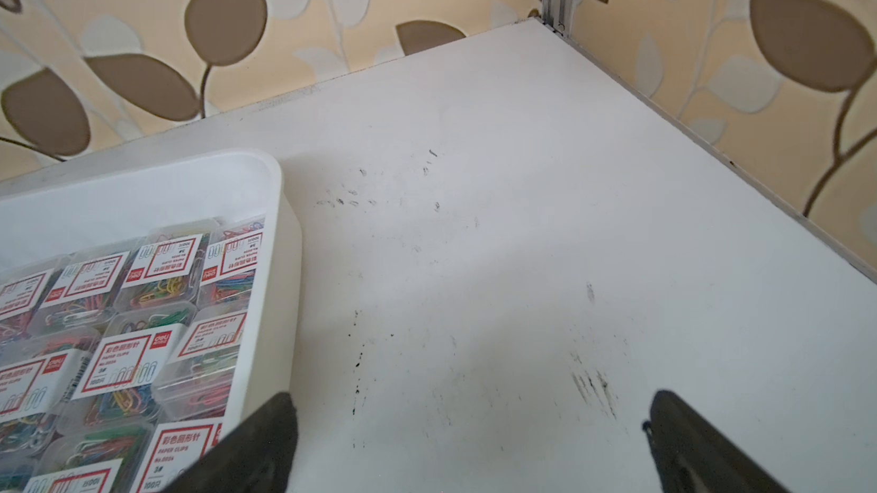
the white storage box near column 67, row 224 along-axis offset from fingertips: 7 in.
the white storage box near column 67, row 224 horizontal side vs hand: Left.
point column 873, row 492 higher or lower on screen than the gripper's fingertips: Lower.
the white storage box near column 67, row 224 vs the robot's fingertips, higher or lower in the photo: Higher.
